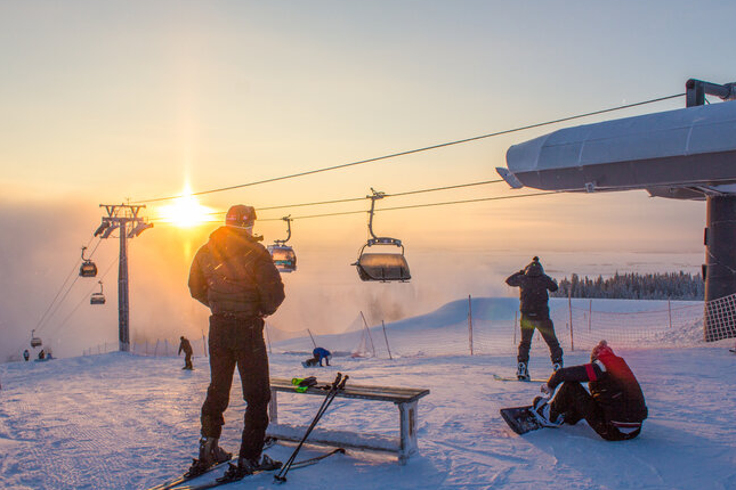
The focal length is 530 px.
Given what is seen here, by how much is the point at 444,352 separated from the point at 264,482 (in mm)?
19612

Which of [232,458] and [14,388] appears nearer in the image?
[232,458]

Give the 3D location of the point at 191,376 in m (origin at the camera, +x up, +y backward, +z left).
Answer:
(-3.14, -12.44, 4.21)

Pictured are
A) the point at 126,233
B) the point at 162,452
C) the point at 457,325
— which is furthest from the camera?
the point at 457,325

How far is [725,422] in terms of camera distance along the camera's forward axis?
20.8 ft

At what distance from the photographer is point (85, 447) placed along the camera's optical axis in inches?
223

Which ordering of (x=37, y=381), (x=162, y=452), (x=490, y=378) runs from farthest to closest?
(x=37, y=381)
(x=490, y=378)
(x=162, y=452)

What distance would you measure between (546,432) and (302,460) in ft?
9.15

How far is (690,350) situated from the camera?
1298 cm

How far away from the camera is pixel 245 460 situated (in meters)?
4.63

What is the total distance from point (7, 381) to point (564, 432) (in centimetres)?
1365

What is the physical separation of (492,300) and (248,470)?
3907cm

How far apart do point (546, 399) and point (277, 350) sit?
25.8m

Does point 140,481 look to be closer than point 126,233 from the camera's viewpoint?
Yes

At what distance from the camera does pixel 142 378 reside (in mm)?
12089

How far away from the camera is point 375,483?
447cm

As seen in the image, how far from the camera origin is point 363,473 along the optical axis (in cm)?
473

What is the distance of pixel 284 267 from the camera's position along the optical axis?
18.6 meters

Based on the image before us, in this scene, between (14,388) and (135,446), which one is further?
(14,388)

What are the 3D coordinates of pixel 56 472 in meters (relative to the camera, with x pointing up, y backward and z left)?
(-2.14, -4.85, 2.92)

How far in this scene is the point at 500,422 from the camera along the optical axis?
648 centimetres

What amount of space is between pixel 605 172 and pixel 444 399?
12.8ft

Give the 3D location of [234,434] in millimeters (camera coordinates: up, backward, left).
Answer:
(-2215, -6071, 1555)
